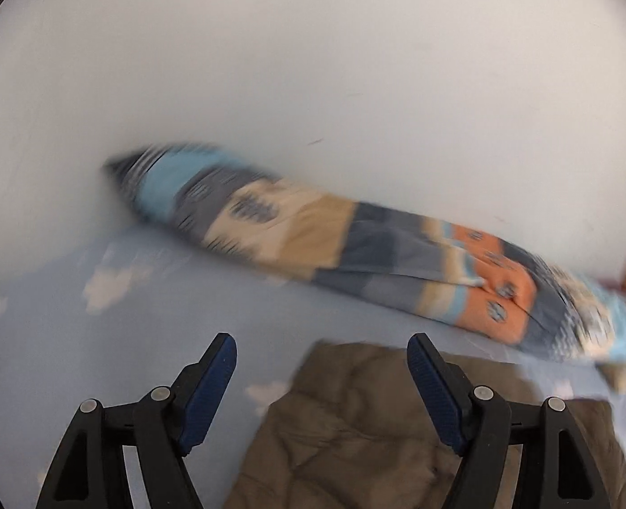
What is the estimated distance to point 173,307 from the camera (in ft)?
1.395

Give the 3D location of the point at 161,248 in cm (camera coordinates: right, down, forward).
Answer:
(-35.7, -1.7, 58.4)

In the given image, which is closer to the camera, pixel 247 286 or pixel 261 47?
pixel 247 286

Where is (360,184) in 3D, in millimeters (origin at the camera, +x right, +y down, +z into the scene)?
(168, -249, 946)

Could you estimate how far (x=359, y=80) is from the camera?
0.813 meters

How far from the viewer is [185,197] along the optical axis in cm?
54.9

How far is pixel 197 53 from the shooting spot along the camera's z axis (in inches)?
26.07

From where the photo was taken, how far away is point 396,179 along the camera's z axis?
90.2 cm

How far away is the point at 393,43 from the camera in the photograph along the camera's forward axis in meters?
0.719

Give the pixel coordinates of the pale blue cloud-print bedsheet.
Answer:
(78,358)

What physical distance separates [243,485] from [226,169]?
2.056 feet

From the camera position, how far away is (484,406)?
6.1 cm

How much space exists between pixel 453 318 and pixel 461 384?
49.4 cm

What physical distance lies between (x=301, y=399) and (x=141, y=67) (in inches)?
32.18

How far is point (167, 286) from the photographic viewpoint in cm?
46.8

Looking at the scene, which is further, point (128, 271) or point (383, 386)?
point (128, 271)

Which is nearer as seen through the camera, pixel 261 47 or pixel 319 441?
pixel 319 441

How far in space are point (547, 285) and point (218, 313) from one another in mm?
725
